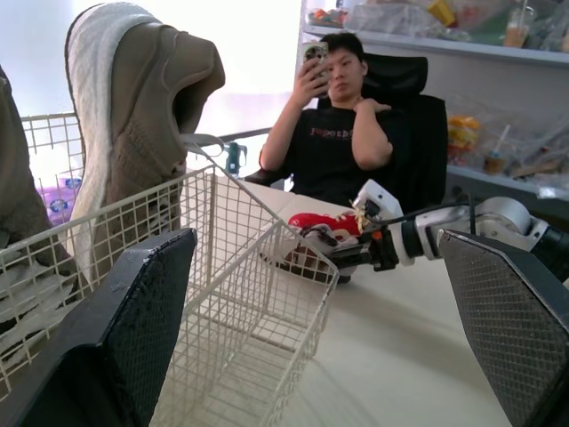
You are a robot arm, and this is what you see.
Range to the point at 138,15? Round it.
Depth: 0.25 m.
Please tell me the depth of the point at 202,268 as seen from the camera. Round it.
Roughly 0.39 m.
Tell which is farther away: the point at 176,197 or the point at 345,366.
That would be the point at 345,366.
